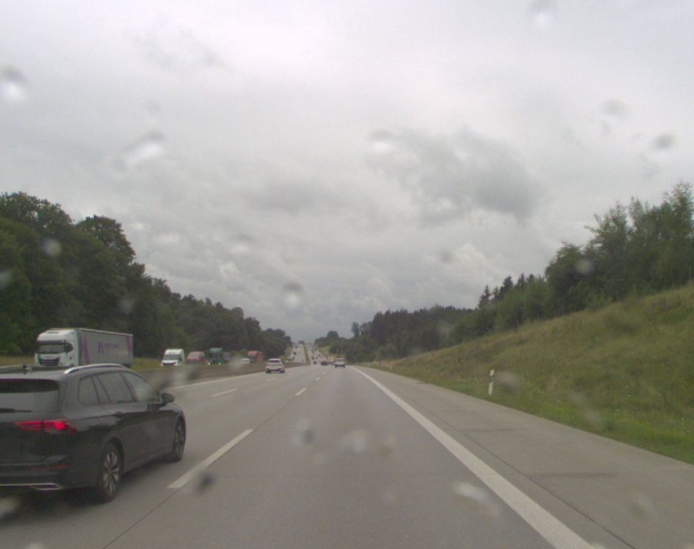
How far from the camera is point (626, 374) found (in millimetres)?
23330

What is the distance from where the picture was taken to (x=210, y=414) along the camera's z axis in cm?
1699

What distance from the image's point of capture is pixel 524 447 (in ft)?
33.1

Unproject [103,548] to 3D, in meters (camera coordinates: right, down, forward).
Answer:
(-1.99, 2.20, 4.88)

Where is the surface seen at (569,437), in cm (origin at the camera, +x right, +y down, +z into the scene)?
(407, 297, 1130)

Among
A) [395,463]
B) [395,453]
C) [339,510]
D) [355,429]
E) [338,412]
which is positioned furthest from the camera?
[338,412]

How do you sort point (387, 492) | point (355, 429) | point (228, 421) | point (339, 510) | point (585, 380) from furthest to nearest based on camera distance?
point (585, 380), point (228, 421), point (355, 429), point (387, 492), point (339, 510)

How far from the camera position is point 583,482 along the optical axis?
7.23 metres

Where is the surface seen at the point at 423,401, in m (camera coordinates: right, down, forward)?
(2.60, 4.29, 21.01)

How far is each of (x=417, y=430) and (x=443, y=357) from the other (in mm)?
60078

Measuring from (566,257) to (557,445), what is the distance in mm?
57781

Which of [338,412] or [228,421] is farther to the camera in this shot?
[338,412]

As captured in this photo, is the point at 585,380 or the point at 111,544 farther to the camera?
the point at 585,380

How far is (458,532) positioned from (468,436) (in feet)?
22.2

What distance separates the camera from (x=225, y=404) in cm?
2065

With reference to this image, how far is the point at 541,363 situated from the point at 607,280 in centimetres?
2780

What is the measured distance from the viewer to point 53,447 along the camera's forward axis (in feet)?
17.6

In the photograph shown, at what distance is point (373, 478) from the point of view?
7647 mm

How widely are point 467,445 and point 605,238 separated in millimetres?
58113

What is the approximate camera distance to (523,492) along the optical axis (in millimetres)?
6801

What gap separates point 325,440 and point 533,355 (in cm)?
3101

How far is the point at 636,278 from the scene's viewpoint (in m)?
54.8

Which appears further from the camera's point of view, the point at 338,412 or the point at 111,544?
the point at 338,412
